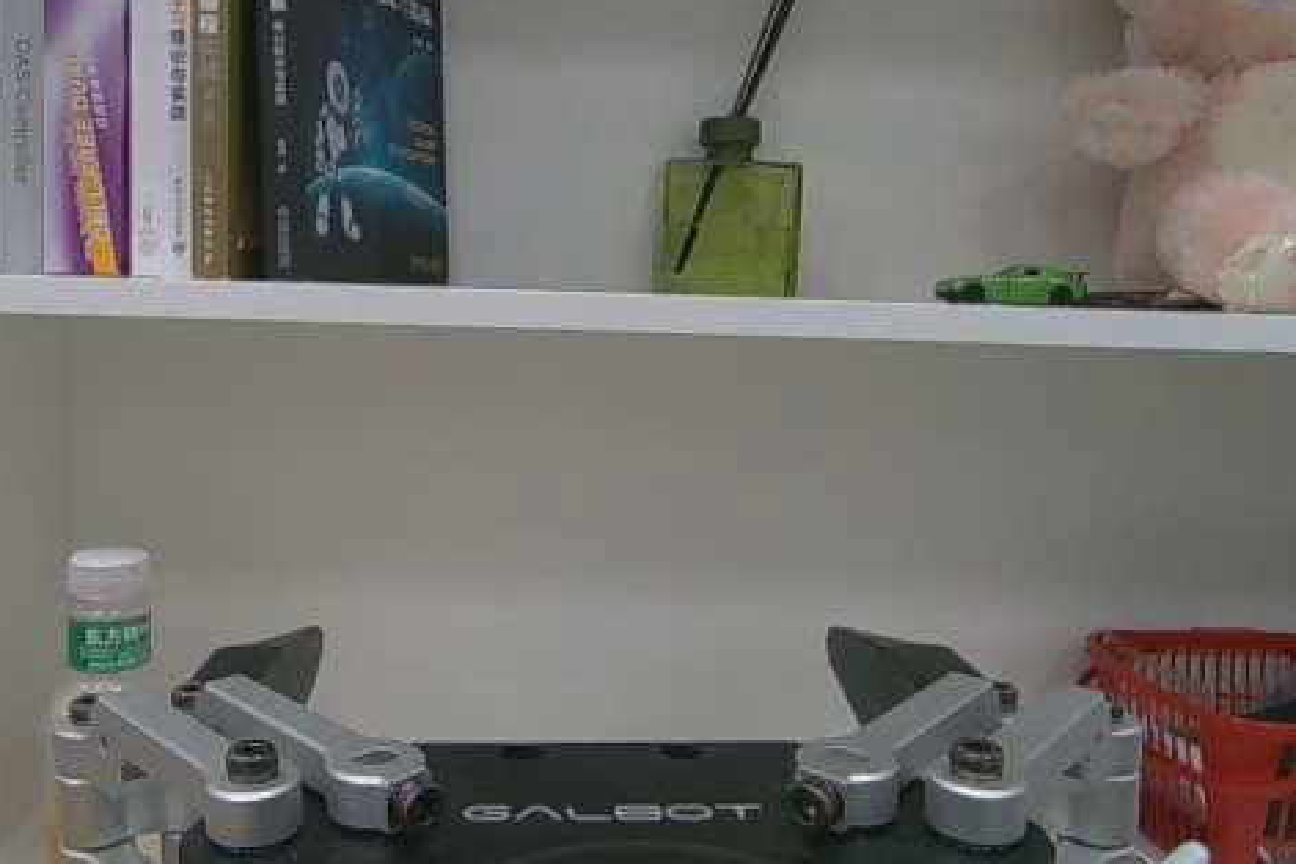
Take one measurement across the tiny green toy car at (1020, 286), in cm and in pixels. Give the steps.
True span ≈ 8.4 cm
Endpoints: (934, 286), (1088, 286)
Span in the image = 1088 − 934 = 154 px
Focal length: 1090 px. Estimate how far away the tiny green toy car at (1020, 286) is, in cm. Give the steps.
Distance from the camera = focal length × true span / span in the image = 1090 × 8.4 / 154 = 59.5 cm
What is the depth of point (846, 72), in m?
0.74
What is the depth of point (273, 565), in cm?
76.0
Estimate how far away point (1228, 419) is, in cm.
77.1
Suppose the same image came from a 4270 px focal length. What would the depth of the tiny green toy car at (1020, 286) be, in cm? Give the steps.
Distance from the camera = focal length × true span / span in the image = 4270 × 8.4 / 154 = 232.9 cm
